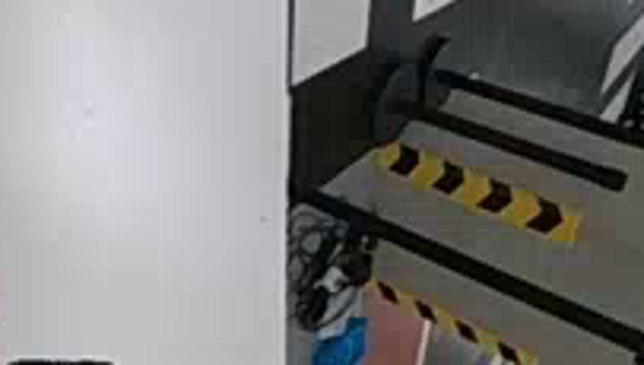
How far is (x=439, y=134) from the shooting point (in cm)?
268.2

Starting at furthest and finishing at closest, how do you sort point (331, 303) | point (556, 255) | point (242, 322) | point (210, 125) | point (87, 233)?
point (331, 303) > point (556, 255) > point (242, 322) > point (210, 125) > point (87, 233)

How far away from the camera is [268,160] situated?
2.005ft

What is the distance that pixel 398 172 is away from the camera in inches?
102.46

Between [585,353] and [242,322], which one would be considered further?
[585,353]

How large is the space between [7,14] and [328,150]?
196.9 centimetres

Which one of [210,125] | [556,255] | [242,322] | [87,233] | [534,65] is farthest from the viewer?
[534,65]

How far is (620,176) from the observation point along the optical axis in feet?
7.073

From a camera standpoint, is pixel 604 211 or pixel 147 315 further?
pixel 604 211

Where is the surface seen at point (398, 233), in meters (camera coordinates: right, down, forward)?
(0.197, 0.128, 1.749)

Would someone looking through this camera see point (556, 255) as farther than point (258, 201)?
Yes

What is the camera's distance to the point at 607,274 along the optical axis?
227.3 centimetres

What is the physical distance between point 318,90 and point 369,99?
0.360 metres

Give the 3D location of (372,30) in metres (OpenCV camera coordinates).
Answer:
(0.172, -0.509, 2.276)

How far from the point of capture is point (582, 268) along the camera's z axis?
2.325 metres

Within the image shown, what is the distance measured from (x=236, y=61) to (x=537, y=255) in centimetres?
208.8

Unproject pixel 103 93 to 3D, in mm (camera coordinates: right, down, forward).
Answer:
(-134, -55, 433)

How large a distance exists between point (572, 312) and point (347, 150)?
3.630 feet

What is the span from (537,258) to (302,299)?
0.853 m

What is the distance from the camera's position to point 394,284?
112.27 inches

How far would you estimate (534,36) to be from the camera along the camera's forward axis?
3.900 m

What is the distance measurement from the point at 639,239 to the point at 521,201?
41.1cm

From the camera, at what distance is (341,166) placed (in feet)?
8.064
